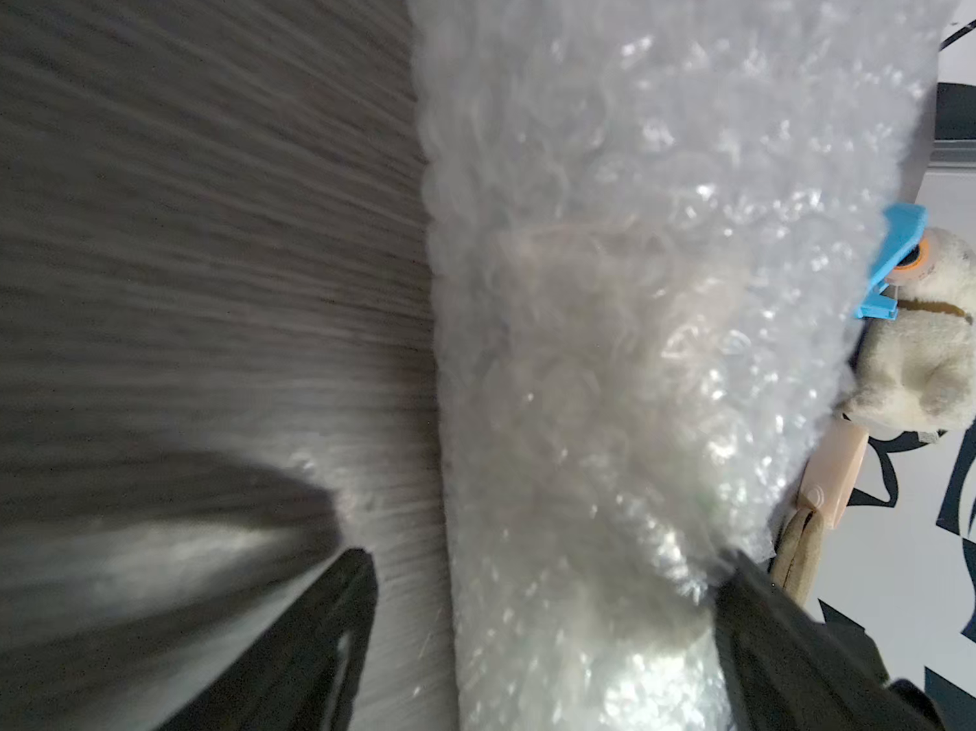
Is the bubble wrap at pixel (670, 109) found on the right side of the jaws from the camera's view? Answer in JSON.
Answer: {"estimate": true}
